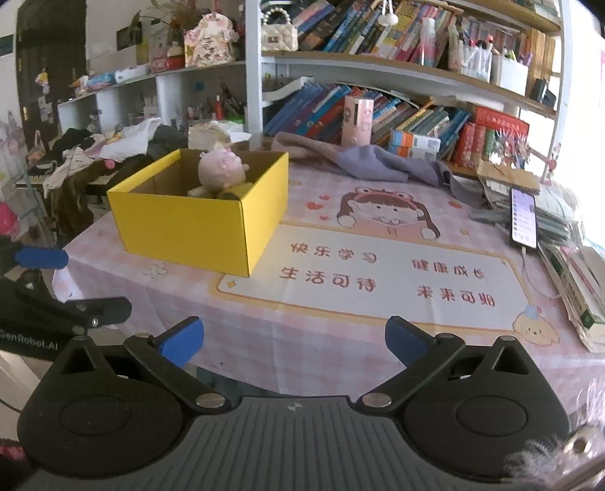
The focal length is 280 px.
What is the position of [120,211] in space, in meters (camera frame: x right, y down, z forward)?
(-0.269, -0.064, 0.377)

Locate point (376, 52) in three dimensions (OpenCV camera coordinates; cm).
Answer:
(24.0, -57.5, 63.7)

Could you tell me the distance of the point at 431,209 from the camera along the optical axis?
0.581 metres

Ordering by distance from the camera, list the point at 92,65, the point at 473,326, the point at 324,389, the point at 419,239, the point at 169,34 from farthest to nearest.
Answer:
the point at 92,65 → the point at 169,34 → the point at 419,239 → the point at 324,389 → the point at 473,326

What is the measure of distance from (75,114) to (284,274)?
1.560 m

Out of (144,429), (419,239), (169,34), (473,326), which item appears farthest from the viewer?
(169,34)

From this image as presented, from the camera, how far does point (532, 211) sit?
469mm

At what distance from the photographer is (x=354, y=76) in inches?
32.39

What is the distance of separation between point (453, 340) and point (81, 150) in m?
1.143

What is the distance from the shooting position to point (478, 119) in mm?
668

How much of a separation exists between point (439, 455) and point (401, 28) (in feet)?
2.969

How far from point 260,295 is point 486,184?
575 millimetres

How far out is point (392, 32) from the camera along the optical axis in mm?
586

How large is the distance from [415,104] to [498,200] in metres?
0.375

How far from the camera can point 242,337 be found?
36.1 cm

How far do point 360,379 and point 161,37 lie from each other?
1.372m

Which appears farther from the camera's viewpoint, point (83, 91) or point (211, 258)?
point (83, 91)

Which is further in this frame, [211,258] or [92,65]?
[92,65]

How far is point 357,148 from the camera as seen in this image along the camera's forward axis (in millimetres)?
688

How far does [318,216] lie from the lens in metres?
0.532

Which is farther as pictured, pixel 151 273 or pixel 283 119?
pixel 283 119

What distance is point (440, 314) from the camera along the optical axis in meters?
0.335

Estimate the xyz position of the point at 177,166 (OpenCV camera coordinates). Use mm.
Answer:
(-241, -178, 530)
